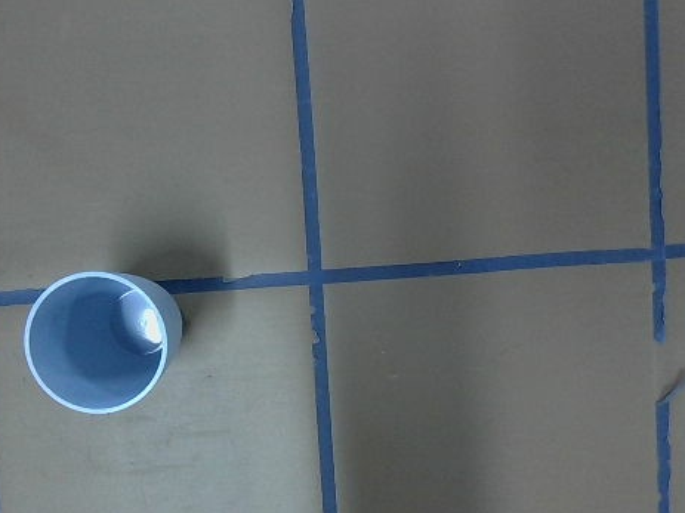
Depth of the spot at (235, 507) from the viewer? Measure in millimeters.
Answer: Somewhere near 475 mm.
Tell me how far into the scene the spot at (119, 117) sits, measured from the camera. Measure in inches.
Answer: 18.3 in, roughly.
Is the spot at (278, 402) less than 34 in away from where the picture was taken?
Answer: Yes
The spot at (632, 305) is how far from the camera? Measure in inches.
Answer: Looks like 19.1 in.
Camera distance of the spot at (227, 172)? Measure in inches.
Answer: Roughly 18.5 in.
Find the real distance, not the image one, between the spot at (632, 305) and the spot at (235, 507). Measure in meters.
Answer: The distance is about 0.313 m.
